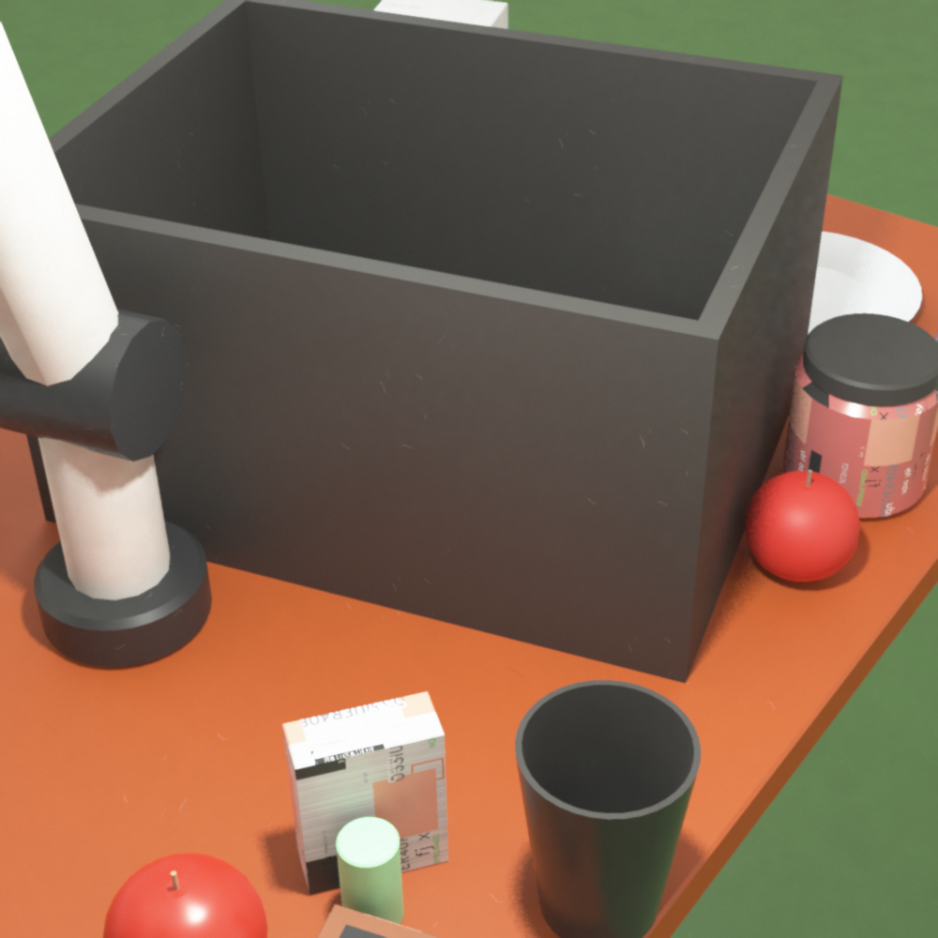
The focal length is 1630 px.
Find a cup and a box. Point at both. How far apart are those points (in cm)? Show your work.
Cup: pixel (604, 772), depth: about 75.2 cm
Box: pixel (368, 781), depth: about 73.0 cm
Offset across the image: about 10.8 cm
Depth offset = 75.2 - 73.0 = 2.2 cm
Straight-line distance = sqrt(offset across the image^2 + depth offset^2) = sqrt(10.8^2 + 2.2^2) = 11.0 cm
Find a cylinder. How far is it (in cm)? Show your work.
Location: (370, 869)
Edges: (366, 817), (372, 914)
Apparent span = sqrt((372 - 366)^2 + (914 - 817)^2) = 97 px
Physical span: about 4.4 cm
Depth = focal length * physical span / apparent span = 1630 * 4.4 / 97 = 73.9 cm
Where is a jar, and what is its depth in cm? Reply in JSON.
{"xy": [866, 409], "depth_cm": 92.8}
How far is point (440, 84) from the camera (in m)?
1.045
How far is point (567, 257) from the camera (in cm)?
108.6
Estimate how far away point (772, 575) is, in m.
0.940
